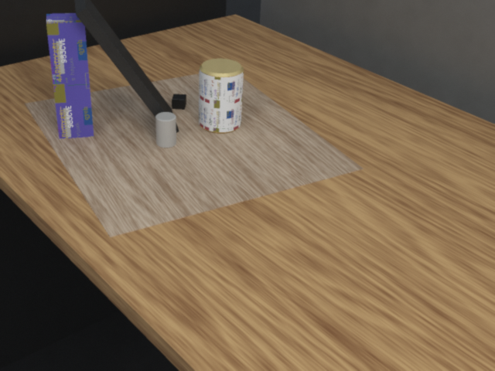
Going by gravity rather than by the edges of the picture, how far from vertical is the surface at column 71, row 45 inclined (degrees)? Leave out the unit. 0
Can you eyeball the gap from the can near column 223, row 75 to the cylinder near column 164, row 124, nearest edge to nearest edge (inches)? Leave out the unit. 2.4
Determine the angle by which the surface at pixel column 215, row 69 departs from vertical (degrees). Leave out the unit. 88
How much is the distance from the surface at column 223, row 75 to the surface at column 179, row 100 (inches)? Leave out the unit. 5.9
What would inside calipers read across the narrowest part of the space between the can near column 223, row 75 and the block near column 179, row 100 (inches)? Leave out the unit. 1.9
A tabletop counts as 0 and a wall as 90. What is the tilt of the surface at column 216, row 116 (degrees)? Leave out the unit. 90
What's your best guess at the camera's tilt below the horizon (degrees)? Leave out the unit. 32
